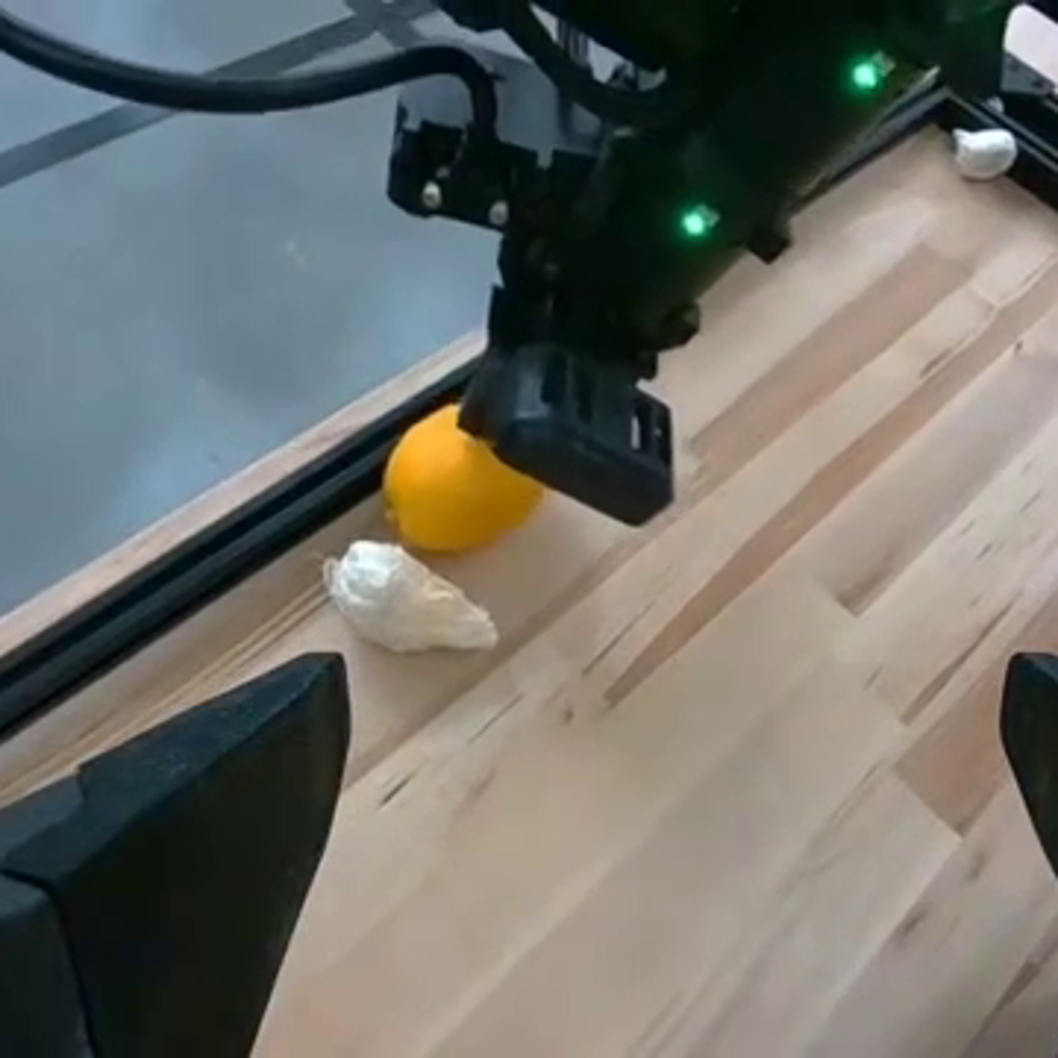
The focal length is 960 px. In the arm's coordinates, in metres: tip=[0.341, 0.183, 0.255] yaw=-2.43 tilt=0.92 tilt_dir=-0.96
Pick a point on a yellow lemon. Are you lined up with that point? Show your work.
Yellow lemon: at (459, 498)
Going straight down, the gripper lands at: (530, 997)
Offset right in the image ≈ -0.038 m
Offset up in the image ≈ 0.174 m
Image right, in the arm's axes = (cos(yaw), sin(yaw)) = (cos(-2.43), sin(-2.43)) = (-0.757, -0.653)
Image up, in the arm's axes = (-sin(yaw), cos(yaw)) = (0.653, -0.757)
Move = offset right * image right + offset up * image up = -0.038 * (-0.757, -0.653) + 0.174 * (0.653, -0.757) = (0.142, -0.107) m
Target = tip + move = (0.341, 0.183) + (0.142, -0.107) = (0.483, 0.076) m
Distance to move = sqrt(0.142^2 + (-0.107)^2) = 0.178 m
Lined up (within 0.02 m)? 0.178 >= 0.02, so no
